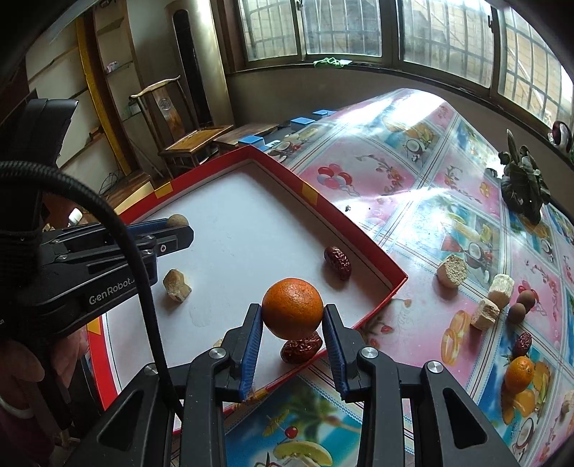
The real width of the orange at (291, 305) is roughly 3.2 cm.
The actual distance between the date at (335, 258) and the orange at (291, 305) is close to 8.0 cm.
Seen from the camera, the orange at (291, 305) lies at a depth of 10.9 cm.
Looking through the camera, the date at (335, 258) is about 17.6 cm away.
